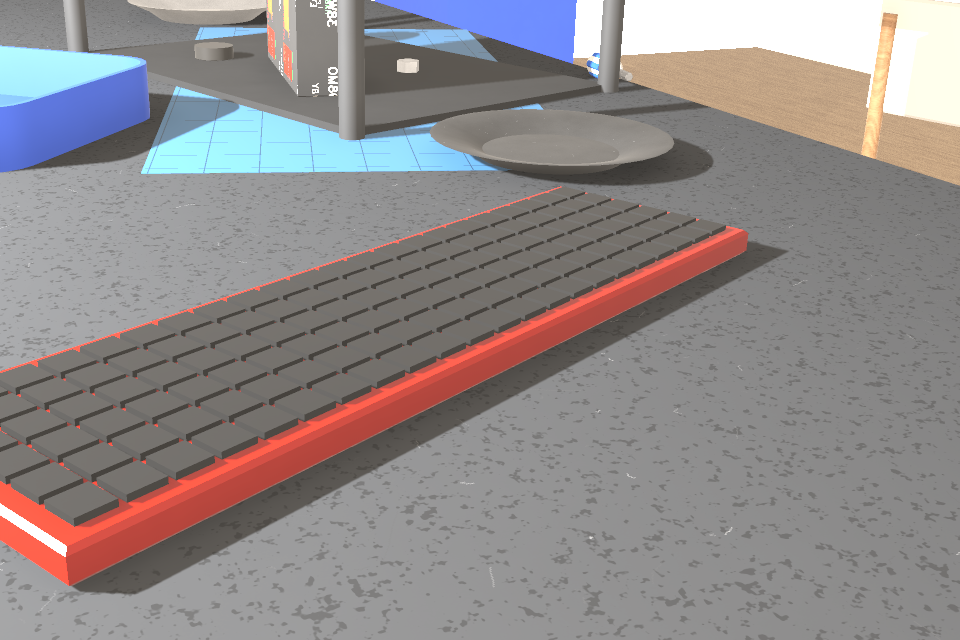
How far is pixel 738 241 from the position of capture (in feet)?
2.16

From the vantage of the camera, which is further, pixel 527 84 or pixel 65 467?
pixel 527 84

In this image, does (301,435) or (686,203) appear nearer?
(301,435)

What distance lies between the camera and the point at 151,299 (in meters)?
0.57

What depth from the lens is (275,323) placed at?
1.665ft

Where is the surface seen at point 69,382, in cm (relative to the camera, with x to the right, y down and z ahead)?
(-15.7, 2.4, 45.3)

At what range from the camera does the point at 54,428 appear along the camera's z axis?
41.4 cm

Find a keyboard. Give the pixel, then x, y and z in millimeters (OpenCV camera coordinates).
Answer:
(312, 367), at (-66, 19, 467)

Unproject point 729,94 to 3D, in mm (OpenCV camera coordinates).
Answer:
(1196, -1081, 5673)

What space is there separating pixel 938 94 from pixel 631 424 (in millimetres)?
1872

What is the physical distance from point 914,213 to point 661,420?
36.7cm

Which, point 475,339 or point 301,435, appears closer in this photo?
point 301,435

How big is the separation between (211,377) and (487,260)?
179 millimetres

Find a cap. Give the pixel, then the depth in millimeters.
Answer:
(214, 51), 1143 millimeters

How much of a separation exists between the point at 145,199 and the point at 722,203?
364 mm

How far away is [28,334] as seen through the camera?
53.1 centimetres

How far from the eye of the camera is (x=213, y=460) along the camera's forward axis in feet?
1.31

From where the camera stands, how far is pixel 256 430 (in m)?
0.42

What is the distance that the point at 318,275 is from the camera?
564 millimetres
